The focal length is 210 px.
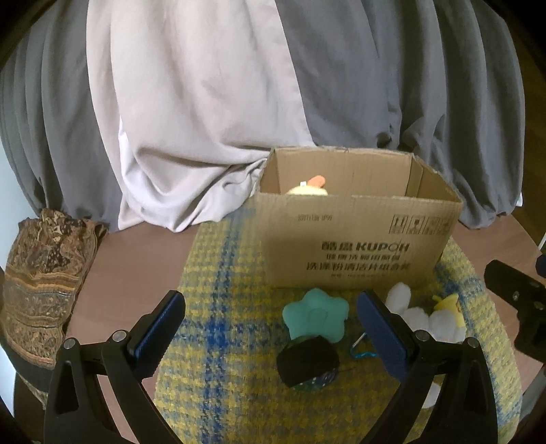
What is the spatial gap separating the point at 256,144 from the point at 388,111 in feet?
1.010

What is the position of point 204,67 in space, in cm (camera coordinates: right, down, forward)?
(-12.5, -31.0, 29.4)

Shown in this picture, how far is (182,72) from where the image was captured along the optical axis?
0.934 ft

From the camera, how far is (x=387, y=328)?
7.1 cm

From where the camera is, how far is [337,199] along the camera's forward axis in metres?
0.180

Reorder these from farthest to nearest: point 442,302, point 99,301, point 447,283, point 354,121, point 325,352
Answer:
point 354,121
point 99,301
point 447,283
point 442,302
point 325,352

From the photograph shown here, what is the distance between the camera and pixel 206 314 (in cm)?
26.8

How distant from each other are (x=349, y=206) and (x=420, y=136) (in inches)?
13.43

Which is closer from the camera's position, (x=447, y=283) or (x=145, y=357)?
(x=145, y=357)

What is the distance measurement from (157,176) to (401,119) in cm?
55.3

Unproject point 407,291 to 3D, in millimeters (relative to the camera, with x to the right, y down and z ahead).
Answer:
(170, 73, 212)

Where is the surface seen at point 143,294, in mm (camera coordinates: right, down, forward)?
(-220, 108, 306)

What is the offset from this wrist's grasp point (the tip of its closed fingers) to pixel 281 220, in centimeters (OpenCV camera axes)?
(1.1, -4.5, 7.6)

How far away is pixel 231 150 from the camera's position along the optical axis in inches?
16.89

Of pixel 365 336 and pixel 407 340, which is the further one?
pixel 365 336

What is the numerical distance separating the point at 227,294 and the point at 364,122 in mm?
424

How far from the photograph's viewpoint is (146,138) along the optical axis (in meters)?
0.289

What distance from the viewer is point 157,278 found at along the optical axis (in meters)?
0.332

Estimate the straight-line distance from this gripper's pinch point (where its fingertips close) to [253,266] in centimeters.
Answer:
20.1

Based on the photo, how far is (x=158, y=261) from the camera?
367 millimetres

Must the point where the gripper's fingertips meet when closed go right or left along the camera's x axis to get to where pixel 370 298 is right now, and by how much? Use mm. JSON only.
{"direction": "right", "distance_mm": 51}

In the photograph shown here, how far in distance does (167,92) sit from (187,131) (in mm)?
85

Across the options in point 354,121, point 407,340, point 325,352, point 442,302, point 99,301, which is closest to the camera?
point 407,340

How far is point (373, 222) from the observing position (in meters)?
0.188

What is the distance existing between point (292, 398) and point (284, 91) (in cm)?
53.3

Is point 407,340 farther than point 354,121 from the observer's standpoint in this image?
No

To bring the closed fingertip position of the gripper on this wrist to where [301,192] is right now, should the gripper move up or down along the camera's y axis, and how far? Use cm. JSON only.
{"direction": "up", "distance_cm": 9.0}
